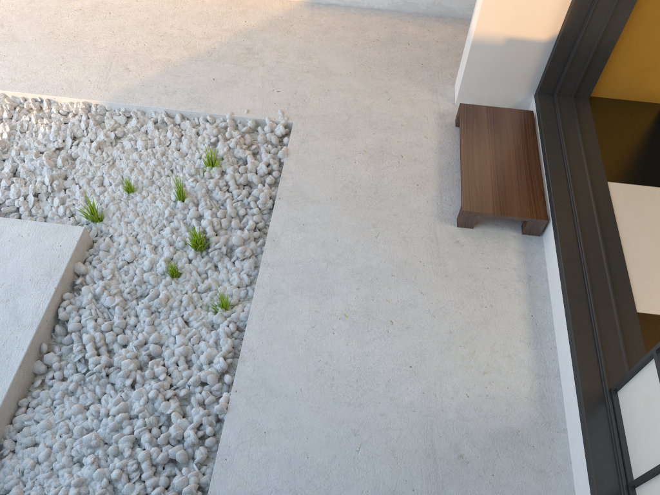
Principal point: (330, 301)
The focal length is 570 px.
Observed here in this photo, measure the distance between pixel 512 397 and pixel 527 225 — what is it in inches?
30.3

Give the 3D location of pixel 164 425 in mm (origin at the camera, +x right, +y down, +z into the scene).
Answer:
(-553, 416, 1903)

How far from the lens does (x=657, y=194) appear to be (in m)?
2.38

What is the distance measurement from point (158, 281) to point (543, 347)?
147cm

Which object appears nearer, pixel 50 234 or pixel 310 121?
pixel 50 234

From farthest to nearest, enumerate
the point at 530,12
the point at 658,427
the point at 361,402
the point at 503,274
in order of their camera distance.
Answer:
the point at 530,12 > the point at 503,274 > the point at 361,402 > the point at 658,427

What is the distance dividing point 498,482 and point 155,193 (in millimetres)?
1790

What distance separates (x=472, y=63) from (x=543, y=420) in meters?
1.69

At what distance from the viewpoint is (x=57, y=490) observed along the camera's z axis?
175cm

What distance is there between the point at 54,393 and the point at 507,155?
81.1 inches

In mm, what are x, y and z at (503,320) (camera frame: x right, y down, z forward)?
(657, 71, 2153)

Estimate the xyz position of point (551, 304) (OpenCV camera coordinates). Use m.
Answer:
(0.86, 0.01, 2.20)

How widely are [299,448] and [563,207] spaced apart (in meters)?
1.43

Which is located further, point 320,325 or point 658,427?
point 320,325

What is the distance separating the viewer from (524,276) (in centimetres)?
227

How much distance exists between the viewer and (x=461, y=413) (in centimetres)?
193

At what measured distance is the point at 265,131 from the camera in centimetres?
273

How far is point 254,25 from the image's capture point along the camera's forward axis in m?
3.19

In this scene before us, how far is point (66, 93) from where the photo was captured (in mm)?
2788

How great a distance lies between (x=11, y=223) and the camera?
2.24m

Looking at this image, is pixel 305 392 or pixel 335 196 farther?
pixel 335 196

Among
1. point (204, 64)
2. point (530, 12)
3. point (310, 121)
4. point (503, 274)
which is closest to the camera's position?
point (503, 274)

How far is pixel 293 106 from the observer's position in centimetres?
281
